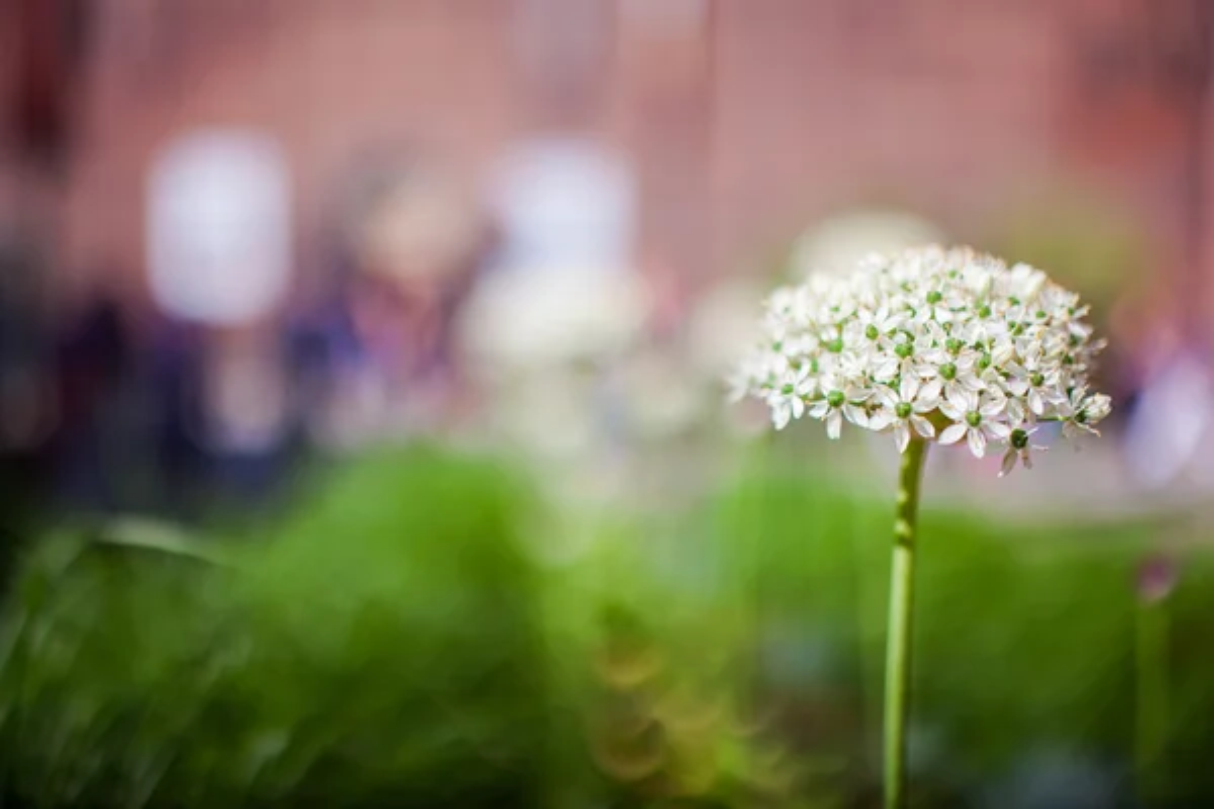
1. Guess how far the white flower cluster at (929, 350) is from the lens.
Approx. 373 mm.
